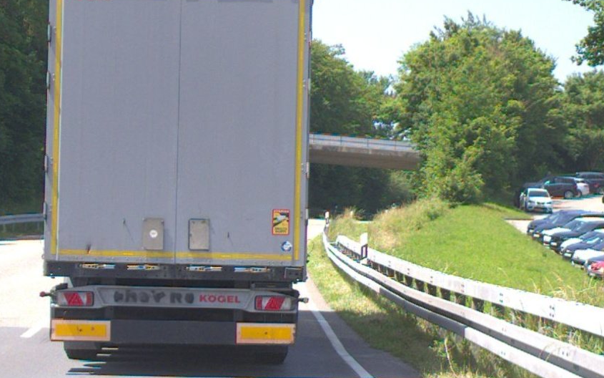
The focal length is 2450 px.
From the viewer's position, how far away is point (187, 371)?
23.6 meters

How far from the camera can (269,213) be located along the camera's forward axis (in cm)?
2307

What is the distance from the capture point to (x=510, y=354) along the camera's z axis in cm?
2427

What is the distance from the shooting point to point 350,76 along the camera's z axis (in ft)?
75.6

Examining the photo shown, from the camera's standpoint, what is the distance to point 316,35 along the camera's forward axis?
22826 millimetres

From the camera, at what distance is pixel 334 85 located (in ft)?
75.9

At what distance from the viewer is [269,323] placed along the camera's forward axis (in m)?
23.2

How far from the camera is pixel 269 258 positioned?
2294 centimetres

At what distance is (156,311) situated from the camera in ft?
77.8
